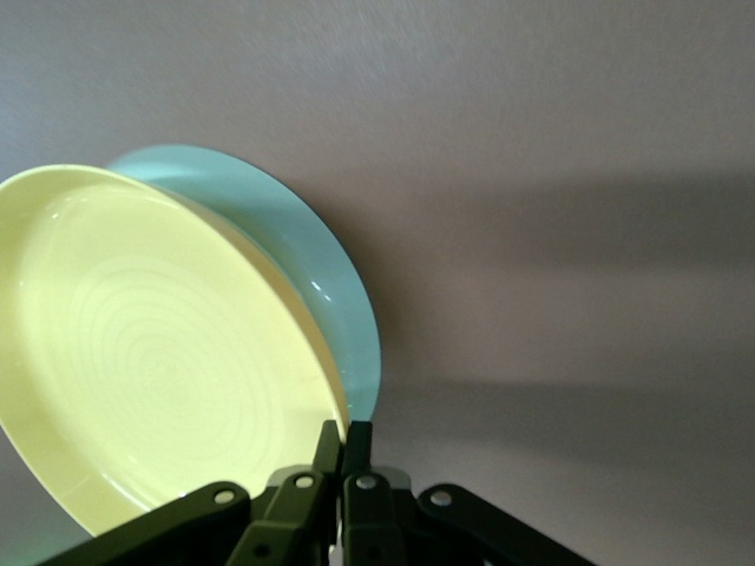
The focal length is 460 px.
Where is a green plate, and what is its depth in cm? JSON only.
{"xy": [295, 254], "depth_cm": 19.2}
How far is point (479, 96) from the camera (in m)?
0.153
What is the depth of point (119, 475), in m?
0.217
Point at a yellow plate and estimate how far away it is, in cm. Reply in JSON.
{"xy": [152, 376], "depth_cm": 19.1}
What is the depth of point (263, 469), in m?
0.186
